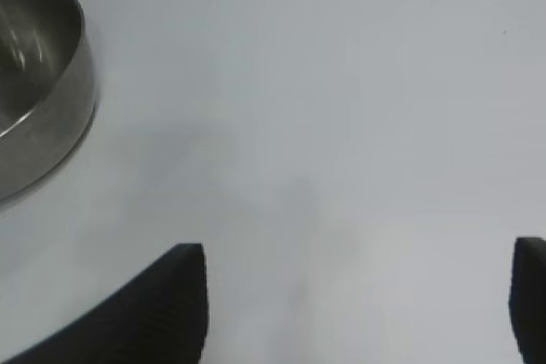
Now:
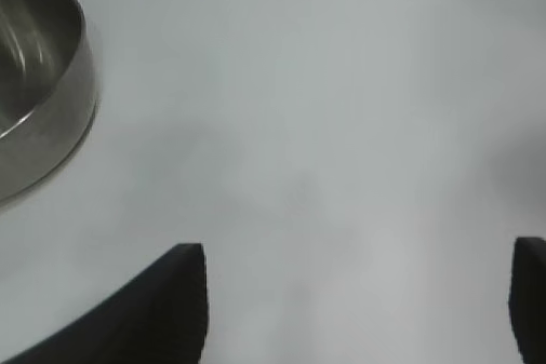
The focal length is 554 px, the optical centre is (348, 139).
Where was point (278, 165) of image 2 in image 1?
[278, 165]
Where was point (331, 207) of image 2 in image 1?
[331, 207]
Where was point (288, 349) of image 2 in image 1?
[287, 349]
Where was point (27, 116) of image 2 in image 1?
[27, 114]
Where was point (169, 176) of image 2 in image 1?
[168, 176]
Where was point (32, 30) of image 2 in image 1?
[32, 29]
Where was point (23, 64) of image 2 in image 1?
[22, 63]
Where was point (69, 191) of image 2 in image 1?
[69, 191]
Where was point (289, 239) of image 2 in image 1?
[288, 239]
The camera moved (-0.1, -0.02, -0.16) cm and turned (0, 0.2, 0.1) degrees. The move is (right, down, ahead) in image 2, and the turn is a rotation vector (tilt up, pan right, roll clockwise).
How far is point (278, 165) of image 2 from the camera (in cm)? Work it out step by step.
Same point in image 1: (278, 165)
Lens distortion: small
With the camera's turn undone = (278, 165) rotated by (0, -0.2, -0.1) degrees = (276, 165)
Shift in x = 276 - 278 = -2 px, too small to triangulate
Depth ≈ 40.9 cm
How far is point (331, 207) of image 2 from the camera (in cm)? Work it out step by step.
Same point in image 1: (331, 207)
Lens distortion: small
With the camera's turn undone = (331, 207) rotated by (0, -0.2, -0.1) degrees = (329, 207)
Shift in x = 329 - 331 = -2 px, too small to triangulate
Depth ≈ 38.5 cm
